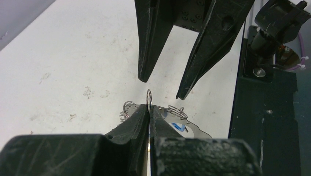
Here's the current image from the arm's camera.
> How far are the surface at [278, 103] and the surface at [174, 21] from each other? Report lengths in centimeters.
The distance is about 34.4cm.
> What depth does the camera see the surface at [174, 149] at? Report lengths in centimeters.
Looks like 3.2cm.
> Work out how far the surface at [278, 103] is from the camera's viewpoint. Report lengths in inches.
It's about 14.5in away.
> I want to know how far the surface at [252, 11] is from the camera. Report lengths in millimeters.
536mm from the camera.
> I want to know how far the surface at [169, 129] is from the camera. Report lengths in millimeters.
I'd say 87mm.
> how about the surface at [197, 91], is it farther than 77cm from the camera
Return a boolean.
false
